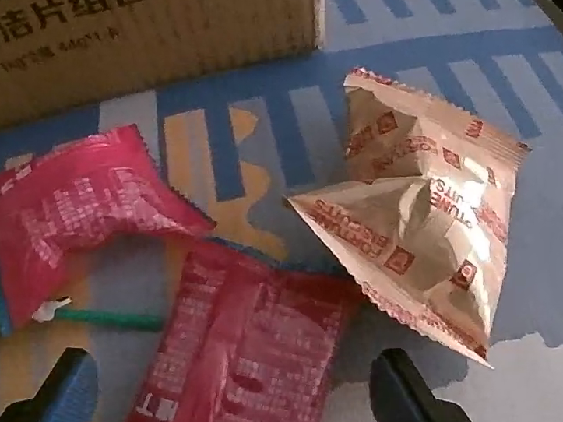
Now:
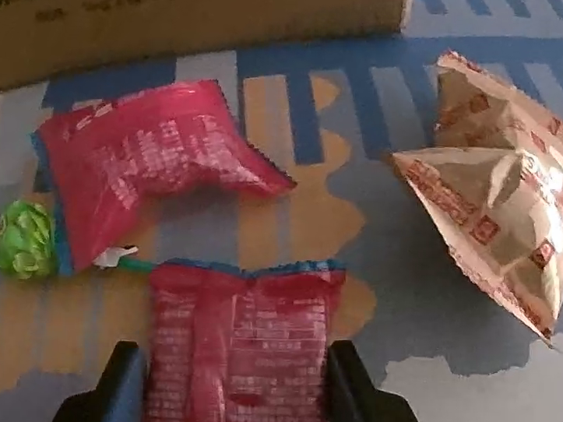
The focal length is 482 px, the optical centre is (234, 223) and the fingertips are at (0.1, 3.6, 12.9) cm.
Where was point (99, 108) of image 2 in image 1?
[21, 170]
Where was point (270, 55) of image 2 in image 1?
[189, 91]
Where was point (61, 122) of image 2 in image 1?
out of view
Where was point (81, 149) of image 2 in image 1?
[8, 211]
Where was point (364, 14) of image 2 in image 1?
[277, 37]
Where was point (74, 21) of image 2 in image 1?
out of view
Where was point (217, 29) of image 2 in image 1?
[134, 72]
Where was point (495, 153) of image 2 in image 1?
[401, 182]
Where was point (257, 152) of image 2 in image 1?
[177, 194]
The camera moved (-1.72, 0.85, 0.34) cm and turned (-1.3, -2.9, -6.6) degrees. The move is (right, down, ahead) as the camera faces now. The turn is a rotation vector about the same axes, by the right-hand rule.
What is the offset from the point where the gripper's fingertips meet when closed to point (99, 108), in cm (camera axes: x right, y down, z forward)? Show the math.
Same point in image 1: (21, 170)
Lens distortion: too large to triangulate
Depth ≈ 14.5 cm
Right of the camera ≈ -4.3 cm
Down from the camera ≈ -3.6 cm
Offset = (right, down, depth) - fingertips = (-4.3, -3.6, 14.5) - (0.1, 3.6, 12.9) = (-4.4, -7.2, 1.6) cm
If I closed now, would that point be between the fingertips? no
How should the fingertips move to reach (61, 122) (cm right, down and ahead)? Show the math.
Same point in image 1: out of view, so can't triangulate
Depth ≈ 15.0 cm
Right of the camera ≈ -5.7 cm
Down from the camera ≈ -3.4 cm
Offset = (right, down, depth) - fingertips = (-5.7, -3.4, 15.0) - (0.1, 3.6, 12.9) = (-5.8, -7.0, 2.1) cm
If I closed now, would that point be between the fingertips? no
